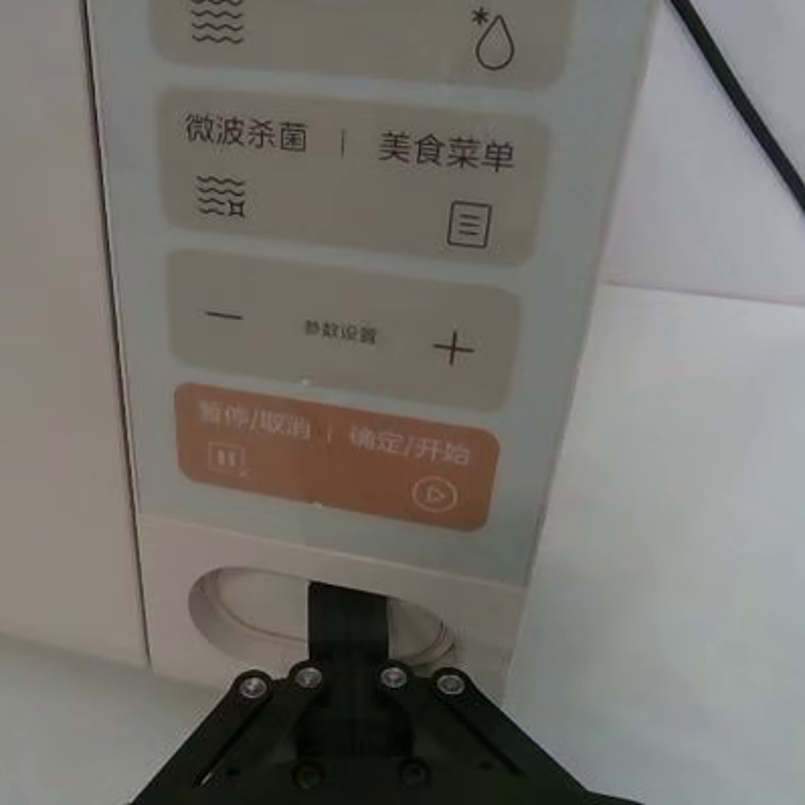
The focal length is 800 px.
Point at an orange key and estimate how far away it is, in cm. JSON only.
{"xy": [334, 460], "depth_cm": 14.5}
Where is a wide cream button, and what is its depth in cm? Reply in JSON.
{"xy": [259, 609], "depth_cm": 18.0}
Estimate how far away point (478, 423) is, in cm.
13.4
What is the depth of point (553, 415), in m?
0.130
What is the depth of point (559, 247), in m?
0.116
